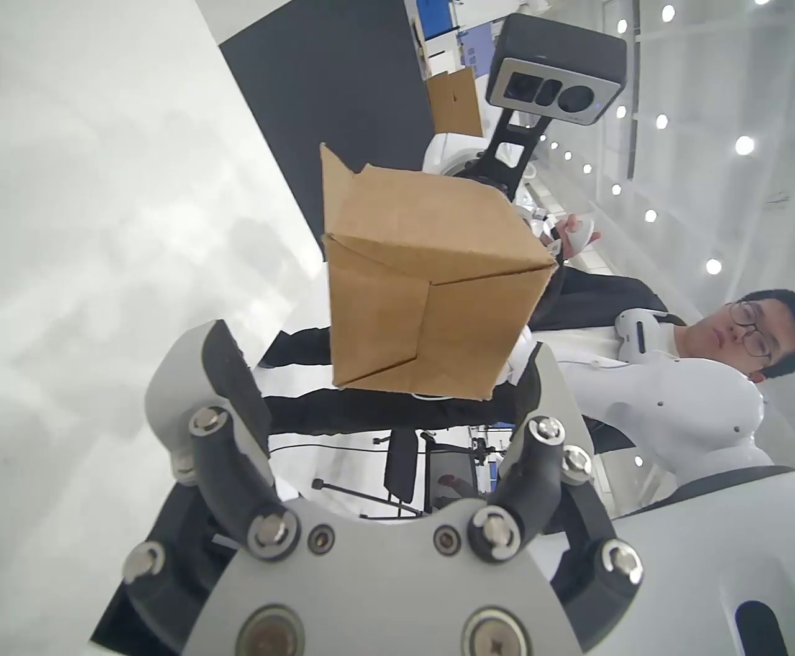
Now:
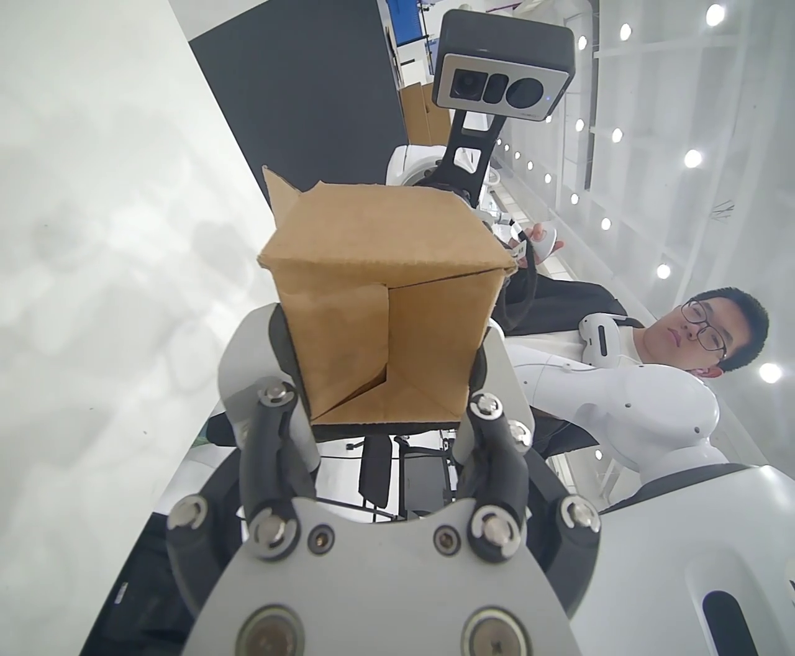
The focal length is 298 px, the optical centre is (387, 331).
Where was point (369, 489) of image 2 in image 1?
[395, 483]
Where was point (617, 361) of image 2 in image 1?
[654, 358]
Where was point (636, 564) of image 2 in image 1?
[664, 566]
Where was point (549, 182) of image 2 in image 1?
[589, 173]
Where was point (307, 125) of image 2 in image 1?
[337, 124]
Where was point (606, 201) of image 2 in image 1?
[650, 192]
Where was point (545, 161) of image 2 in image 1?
[584, 150]
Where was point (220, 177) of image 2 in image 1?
[254, 177]
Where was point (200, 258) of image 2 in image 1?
[236, 253]
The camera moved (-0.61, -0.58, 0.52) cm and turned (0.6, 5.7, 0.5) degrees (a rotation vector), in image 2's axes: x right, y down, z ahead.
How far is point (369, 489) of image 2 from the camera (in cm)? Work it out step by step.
In image 1: (395, 483)
Lens distortion: small
With the camera's turn undone = (395, 483) rotated by (-0.6, -5.7, -0.5) degrees = (367, 487)
Parallax in x = 367 - 369 = -2 px, too small to triangulate
Depth ≈ 151.0 cm
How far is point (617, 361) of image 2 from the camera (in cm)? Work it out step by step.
In image 1: (654, 358)
Lens distortion: too large to triangulate
Depth ≈ 65.9 cm
